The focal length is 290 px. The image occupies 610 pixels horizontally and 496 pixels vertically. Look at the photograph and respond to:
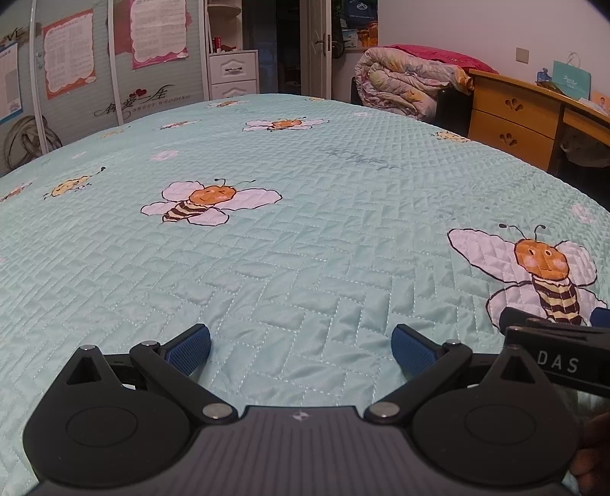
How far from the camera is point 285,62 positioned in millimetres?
3397

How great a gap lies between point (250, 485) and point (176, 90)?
221.5cm

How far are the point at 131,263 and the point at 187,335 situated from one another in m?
0.120

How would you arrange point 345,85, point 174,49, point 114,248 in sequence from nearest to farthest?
point 114,248
point 174,49
point 345,85

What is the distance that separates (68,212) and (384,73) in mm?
1413

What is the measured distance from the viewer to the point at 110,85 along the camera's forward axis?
4.519ft

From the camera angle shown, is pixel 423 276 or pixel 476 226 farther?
pixel 476 226

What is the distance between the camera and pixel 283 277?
0.177 metres

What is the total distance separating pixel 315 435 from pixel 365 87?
5.074ft

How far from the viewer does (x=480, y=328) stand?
0.443 ft

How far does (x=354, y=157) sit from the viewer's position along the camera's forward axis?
1.189 feet

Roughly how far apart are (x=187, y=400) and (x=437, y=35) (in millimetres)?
2135

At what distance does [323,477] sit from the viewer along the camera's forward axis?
0.043 m

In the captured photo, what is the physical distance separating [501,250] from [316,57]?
264.1 cm

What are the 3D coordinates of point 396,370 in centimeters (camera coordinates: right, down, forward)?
(4.5, 5.2, 12.1)

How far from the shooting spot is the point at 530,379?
0.200 ft

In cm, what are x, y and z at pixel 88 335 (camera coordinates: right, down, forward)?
(-13.1, 4.8, 13.5)

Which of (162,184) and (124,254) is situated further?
(162,184)

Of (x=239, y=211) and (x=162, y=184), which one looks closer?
(x=239, y=211)

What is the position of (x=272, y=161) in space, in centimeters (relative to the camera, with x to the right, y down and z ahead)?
(-3.8, -12.6, 35.5)

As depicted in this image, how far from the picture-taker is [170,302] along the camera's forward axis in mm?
161

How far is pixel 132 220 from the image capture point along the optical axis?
24.8cm

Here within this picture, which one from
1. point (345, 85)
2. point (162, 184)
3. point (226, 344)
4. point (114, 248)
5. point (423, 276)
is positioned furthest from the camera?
point (345, 85)
